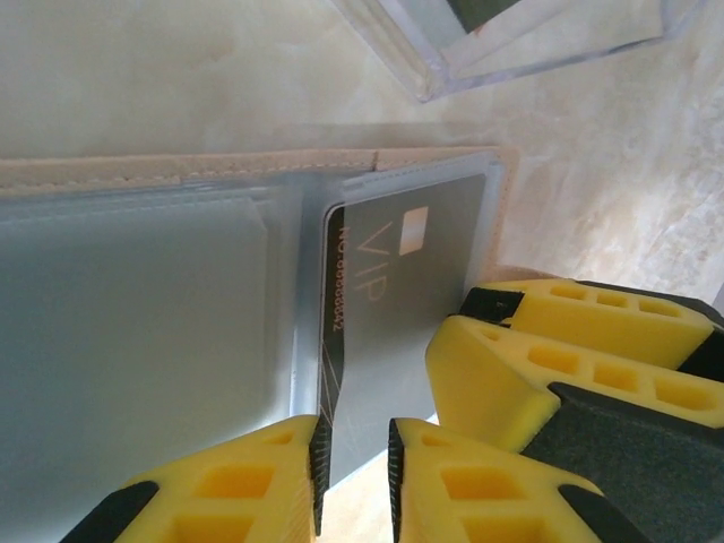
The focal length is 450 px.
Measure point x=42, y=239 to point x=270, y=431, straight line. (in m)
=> Close to 0.049 m.
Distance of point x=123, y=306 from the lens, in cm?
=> Somewhere near 7.9 cm.
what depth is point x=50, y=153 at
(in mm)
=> Point x=50, y=153 sits about 64 mm away.
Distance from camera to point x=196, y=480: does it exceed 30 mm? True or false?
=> true
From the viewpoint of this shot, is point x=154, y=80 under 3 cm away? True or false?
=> false
